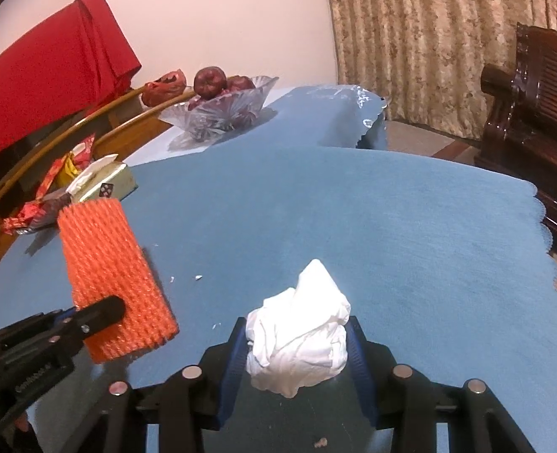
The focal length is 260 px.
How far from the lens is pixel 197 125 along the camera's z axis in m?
0.468

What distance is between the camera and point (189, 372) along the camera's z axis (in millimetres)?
72

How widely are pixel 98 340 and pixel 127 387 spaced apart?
10.6 cm

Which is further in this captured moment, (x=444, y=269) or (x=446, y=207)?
(x=446, y=207)

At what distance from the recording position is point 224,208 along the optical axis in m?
0.273

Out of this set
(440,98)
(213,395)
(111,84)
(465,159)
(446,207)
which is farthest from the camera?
(440,98)

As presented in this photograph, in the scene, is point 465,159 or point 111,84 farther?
point 465,159

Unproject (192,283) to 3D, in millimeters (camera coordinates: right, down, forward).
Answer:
(-71, 45, 199)

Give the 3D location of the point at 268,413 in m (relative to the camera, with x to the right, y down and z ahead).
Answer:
(-0.007, 0.098, 0.110)

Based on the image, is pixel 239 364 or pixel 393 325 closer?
pixel 239 364

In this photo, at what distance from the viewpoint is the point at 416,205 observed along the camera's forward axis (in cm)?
20.4

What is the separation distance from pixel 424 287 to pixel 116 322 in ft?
0.697

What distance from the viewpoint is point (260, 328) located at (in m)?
0.102

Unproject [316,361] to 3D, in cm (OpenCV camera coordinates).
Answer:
(1.4, 5.1, 8.8)

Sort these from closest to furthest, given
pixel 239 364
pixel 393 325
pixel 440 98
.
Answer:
1. pixel 239 364
2. pixel 393 325
3. pixel 440 98

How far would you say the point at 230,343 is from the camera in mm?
93

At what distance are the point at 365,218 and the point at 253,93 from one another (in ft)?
1.186

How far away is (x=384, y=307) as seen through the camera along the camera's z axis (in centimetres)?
14.5

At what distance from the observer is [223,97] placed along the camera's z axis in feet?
1.341

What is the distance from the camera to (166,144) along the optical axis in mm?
607

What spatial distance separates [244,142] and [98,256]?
13.37 inches

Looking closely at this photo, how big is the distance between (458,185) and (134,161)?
684mm

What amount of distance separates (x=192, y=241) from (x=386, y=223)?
17.8cm
